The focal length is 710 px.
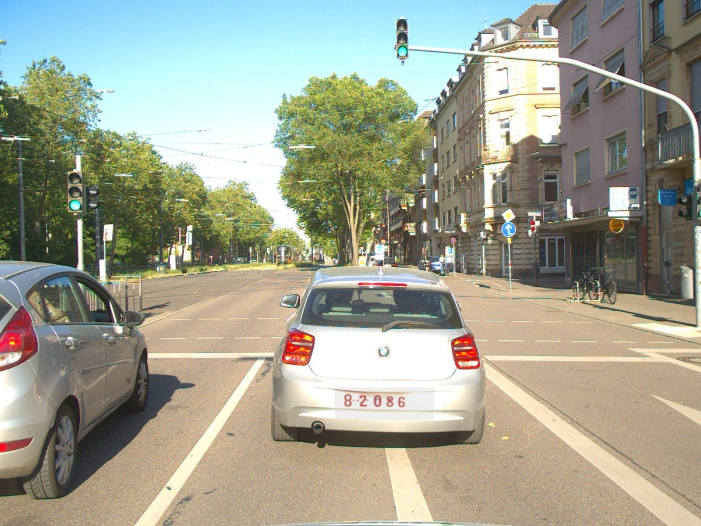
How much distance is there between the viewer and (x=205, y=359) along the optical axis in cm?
1050

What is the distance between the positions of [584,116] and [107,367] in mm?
30245

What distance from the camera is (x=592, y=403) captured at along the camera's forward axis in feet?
24.9

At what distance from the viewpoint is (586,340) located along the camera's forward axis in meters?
13.4

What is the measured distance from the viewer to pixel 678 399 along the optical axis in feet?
26.0

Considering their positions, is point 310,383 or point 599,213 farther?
point 599,213

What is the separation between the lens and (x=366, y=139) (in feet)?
215

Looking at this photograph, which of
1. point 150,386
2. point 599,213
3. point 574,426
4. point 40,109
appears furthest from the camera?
point 40,109

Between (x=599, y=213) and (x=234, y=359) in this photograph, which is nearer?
(x=234, y=359)

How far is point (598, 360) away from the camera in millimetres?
10788

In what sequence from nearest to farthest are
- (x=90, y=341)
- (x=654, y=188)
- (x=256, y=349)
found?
(x=90, y=341) < (x=256, y=349) < (x=654, y=188)

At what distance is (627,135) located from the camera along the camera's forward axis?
27.4 meters

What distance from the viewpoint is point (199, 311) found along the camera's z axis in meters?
19.0

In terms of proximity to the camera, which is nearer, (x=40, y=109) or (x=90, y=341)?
(x=90, y=341)

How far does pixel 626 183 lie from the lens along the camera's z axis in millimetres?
27679

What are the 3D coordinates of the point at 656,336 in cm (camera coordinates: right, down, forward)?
(612, 140, 1406)

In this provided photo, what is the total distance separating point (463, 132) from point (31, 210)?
118 feet

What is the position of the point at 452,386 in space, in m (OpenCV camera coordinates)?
(0.75, 0.87, 5.23)

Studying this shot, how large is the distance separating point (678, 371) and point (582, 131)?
965 inches

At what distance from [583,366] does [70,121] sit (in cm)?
6572

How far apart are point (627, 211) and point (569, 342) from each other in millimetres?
14698

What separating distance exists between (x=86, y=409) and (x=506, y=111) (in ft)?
158

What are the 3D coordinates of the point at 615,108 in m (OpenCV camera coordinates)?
(10.76, -5.96, 28.49)
